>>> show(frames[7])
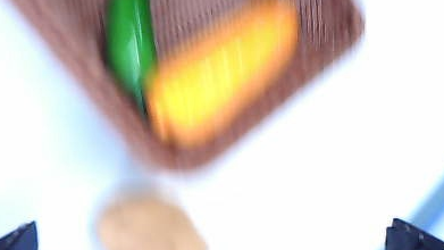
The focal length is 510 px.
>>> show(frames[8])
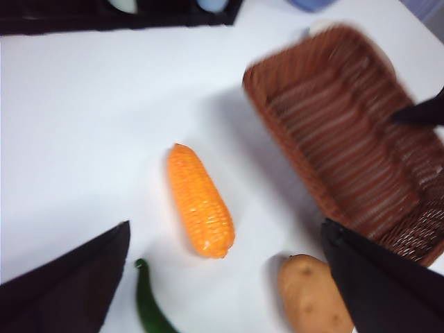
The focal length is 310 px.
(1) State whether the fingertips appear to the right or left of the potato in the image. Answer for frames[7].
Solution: right
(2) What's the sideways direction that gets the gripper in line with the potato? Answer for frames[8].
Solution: right
